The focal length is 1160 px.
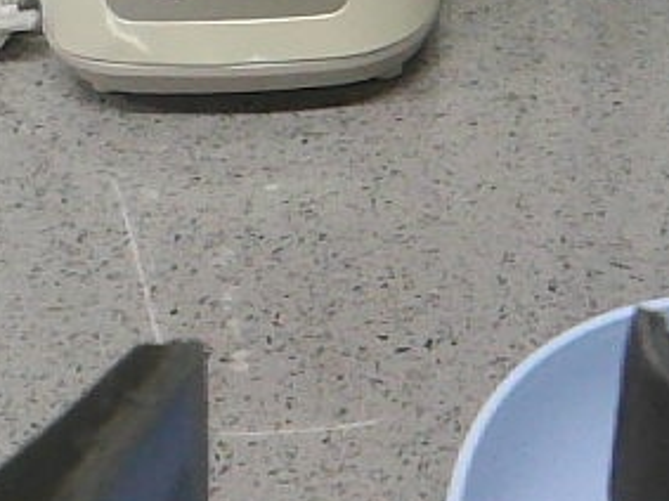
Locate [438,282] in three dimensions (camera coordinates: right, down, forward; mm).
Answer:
(32, 10, 359)

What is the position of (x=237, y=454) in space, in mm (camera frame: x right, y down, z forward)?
(-25, 54, 317)

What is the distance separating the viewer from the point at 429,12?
0.424 meters

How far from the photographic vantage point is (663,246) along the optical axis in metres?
0.363

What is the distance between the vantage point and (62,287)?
14.54 inches

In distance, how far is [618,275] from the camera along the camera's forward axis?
1.168 ft

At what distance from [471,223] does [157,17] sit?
0.129 m

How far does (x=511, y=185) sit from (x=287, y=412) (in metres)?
0.118

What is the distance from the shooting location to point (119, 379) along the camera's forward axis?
0.352ft

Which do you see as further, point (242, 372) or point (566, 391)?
point (242, 372)

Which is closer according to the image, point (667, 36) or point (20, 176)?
point (20, 176)

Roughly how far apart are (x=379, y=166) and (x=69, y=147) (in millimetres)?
113

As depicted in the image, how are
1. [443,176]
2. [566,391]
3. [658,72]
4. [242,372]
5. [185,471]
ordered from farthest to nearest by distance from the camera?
[658,72] → [443,176] → [242,372] → [566,391] → [185,471]

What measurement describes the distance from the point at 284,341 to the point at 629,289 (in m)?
0.105

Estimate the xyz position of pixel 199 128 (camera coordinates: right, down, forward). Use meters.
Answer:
(-0.049, -0.045, 0.427)

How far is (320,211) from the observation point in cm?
38.7

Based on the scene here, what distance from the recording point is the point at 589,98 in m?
0.426

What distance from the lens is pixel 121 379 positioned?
0.107 meters

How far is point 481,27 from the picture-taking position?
0.467 meters

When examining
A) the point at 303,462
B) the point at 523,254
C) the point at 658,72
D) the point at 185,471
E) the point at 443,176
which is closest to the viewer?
the point at 185,471

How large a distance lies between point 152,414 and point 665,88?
1.186 feet

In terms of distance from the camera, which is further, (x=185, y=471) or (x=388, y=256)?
(x=388, y=256)
